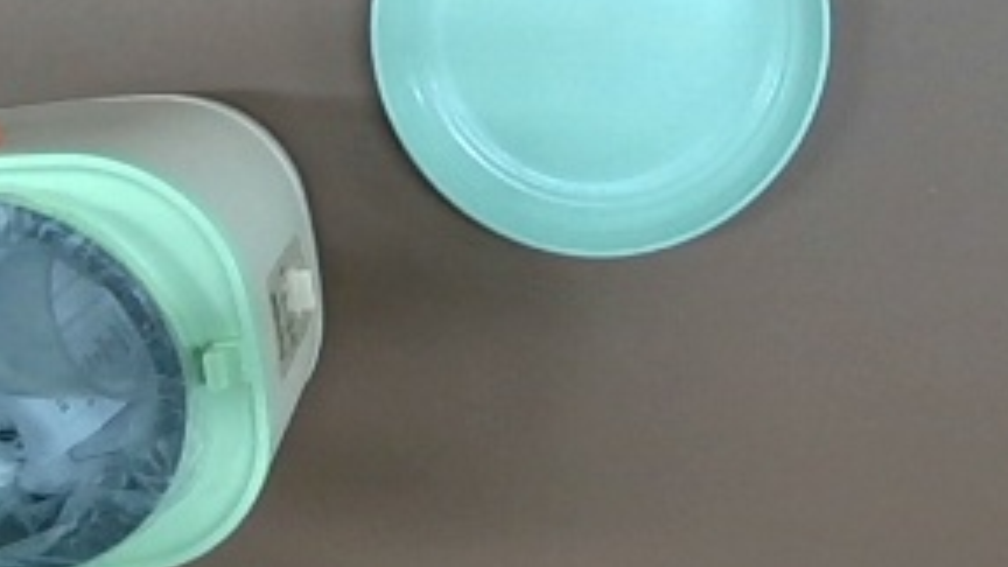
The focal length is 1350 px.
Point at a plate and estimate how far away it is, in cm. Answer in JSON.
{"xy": [600, 1], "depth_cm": 60.0}
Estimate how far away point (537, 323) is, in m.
0.646
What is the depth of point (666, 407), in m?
0.658
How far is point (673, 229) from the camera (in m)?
0.614
